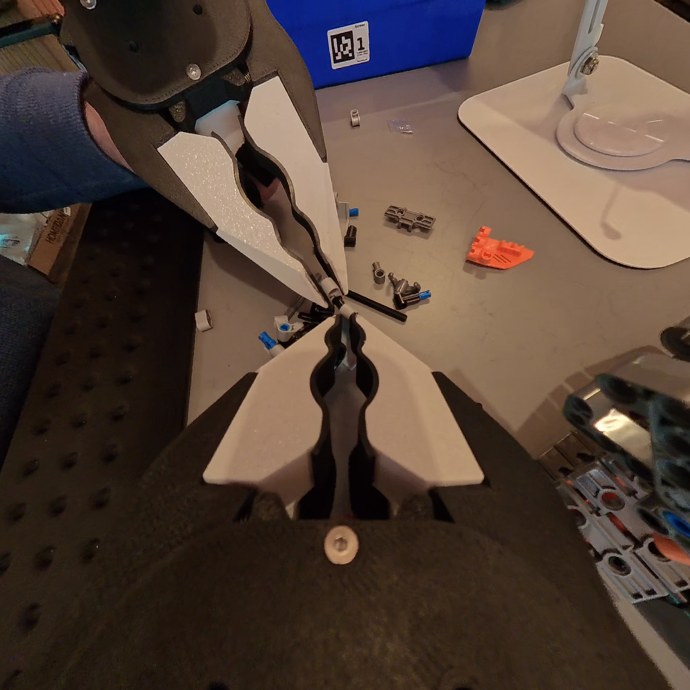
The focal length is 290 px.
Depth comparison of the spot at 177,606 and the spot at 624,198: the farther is the spot at 624,198.
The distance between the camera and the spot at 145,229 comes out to 0.227 m.
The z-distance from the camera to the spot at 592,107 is 0.240 m.
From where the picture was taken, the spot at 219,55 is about 0.123 m away.
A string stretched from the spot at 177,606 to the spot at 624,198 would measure 0.312 m.
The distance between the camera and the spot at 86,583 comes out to 0.129 m.
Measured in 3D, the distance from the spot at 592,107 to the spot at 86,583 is 0.455 m.
